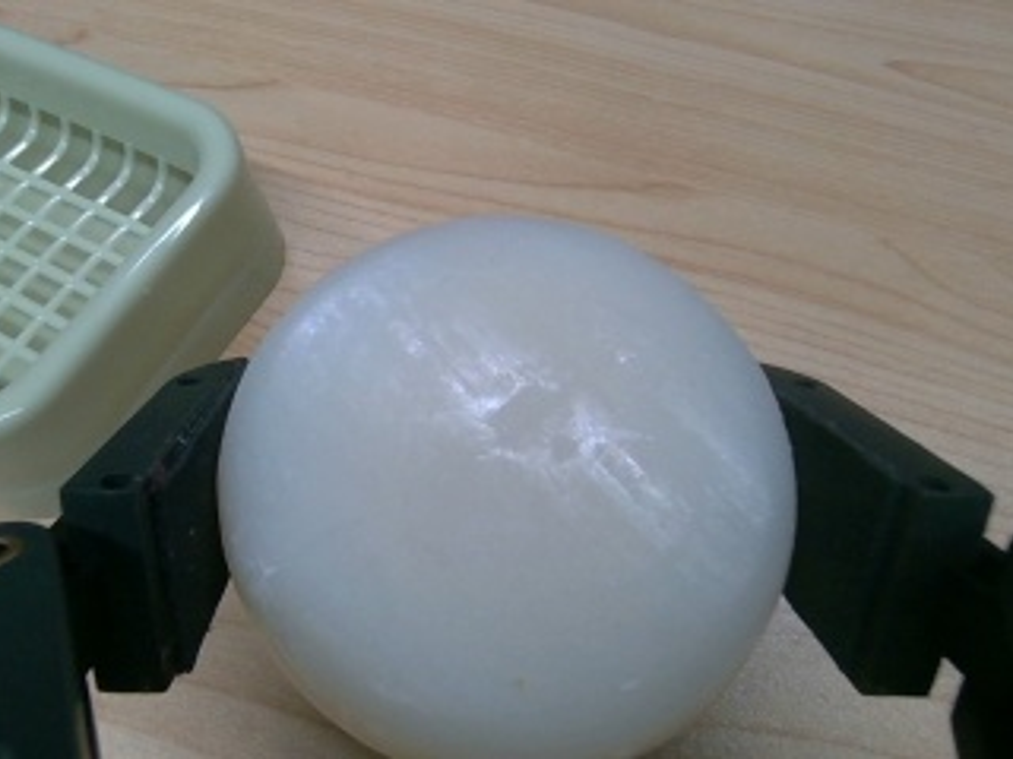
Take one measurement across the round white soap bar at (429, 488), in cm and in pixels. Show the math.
Real size ~ 6.1 cm
Endpoints: (223, 488), (792, 488)
Size in the image = 792 - 223 = 569 px
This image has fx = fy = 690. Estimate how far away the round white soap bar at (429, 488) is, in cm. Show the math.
Distance from the camera = focal length * real size / size in the image = 690 * 6.1 / 569 = 7.4 cm
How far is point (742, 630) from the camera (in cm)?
6.7
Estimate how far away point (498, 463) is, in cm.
6.9
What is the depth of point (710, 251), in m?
0.158
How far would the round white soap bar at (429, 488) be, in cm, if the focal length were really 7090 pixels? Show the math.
Distance from the camera = focal length * real size / size in the image = 7090 * 6.1 / 569 = 76.0 cm
